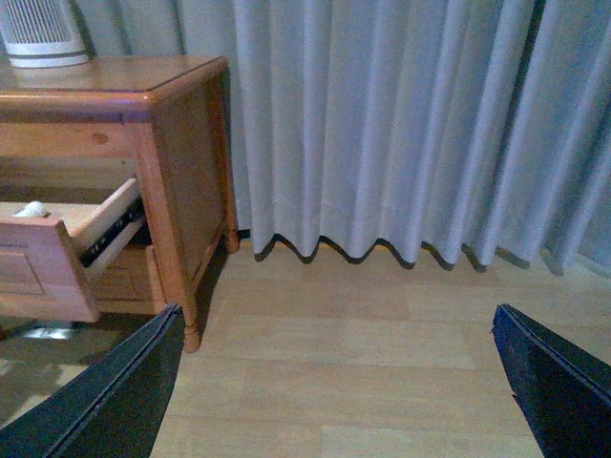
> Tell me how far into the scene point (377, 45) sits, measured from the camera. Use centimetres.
It's about 73.5 cm away.
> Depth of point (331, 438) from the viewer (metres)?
Approximately 0.616 m.
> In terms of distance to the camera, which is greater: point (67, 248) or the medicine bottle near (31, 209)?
The medicine bottle near (31, 209), I'd say.
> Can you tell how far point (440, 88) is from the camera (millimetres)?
Looks like 765 mm.
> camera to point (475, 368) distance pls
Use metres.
I'd estimate 0.735 m.
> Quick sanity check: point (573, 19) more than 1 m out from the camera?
no
